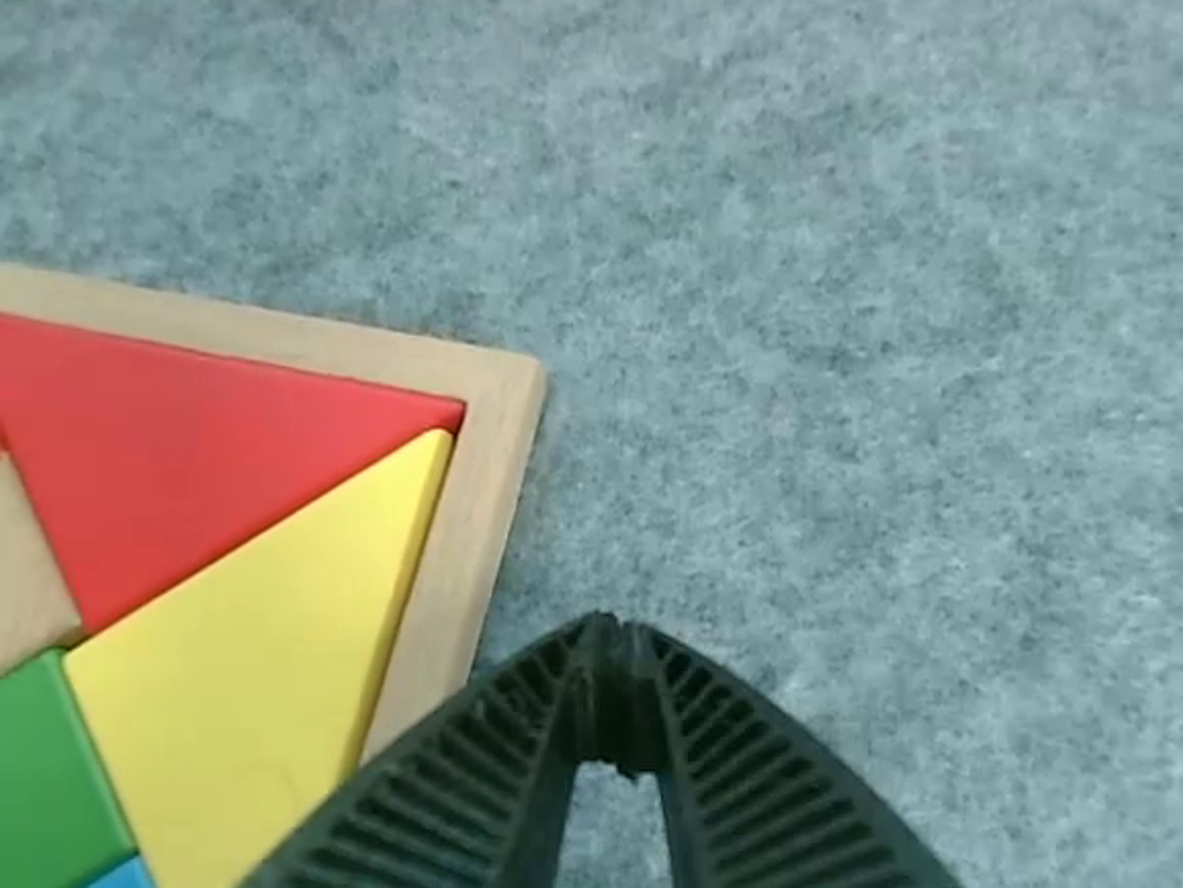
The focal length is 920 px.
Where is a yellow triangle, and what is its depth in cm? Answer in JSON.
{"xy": [226, 696], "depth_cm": 13.9}
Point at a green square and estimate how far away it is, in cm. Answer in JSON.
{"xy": [66, 833], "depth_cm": 13.5}
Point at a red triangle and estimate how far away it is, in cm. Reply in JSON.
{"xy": [160, 455], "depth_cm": 15.1}
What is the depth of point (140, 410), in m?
0.154
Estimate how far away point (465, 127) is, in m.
0.174
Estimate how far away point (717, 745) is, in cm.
9.9
